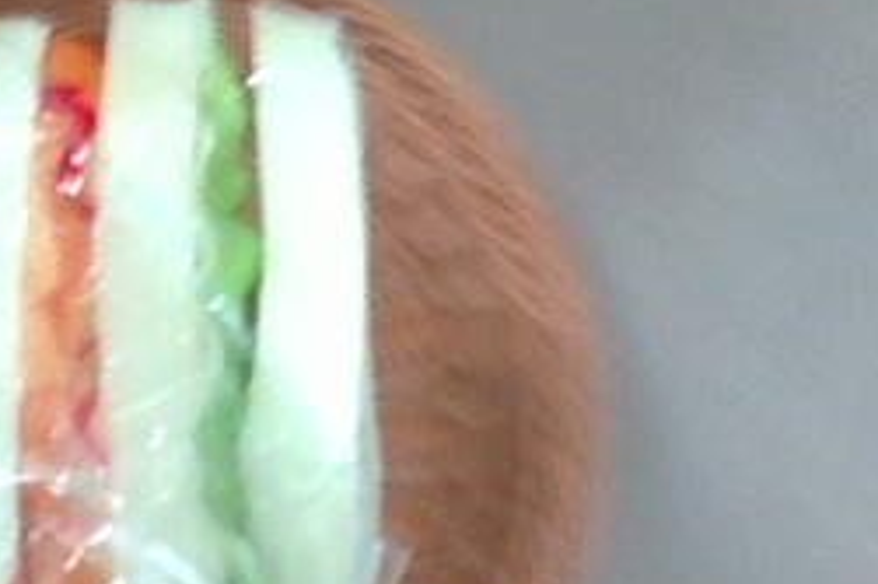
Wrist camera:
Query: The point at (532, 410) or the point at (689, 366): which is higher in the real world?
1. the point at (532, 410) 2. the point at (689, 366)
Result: 1
